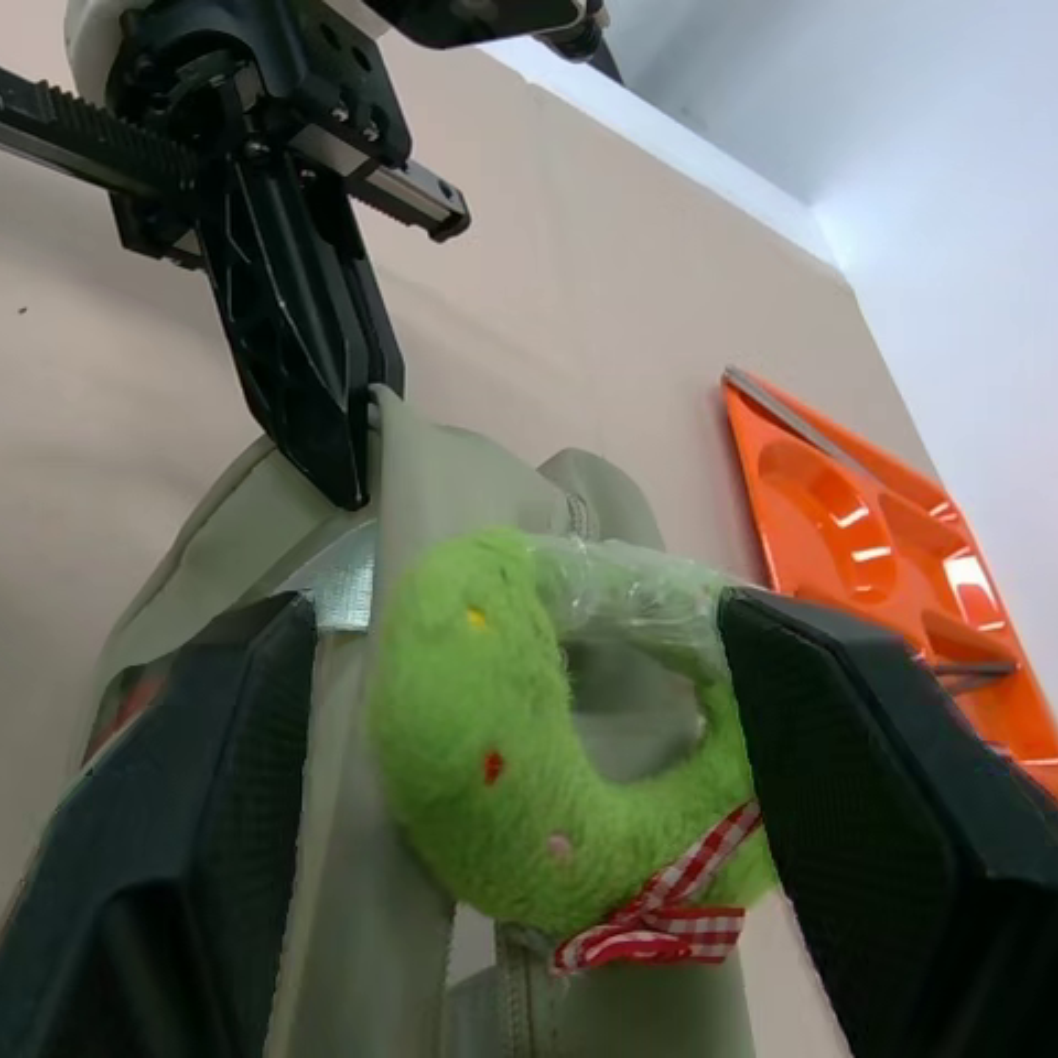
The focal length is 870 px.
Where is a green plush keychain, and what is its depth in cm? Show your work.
Position in the image: (501, 803)
Edge pixels: (531, 535), (584, 929)
Span in pixels = sqrt((584 - 531)**2 + (929 - 535)**2) = 398 px
Physical span ~ 5.0 cm
Depth = focal length * physical span / span in pixels = 870 * 5.0 / 398 = 10.9 cm
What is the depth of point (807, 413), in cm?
61.2
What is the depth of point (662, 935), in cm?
11.0
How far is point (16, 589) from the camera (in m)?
0.256
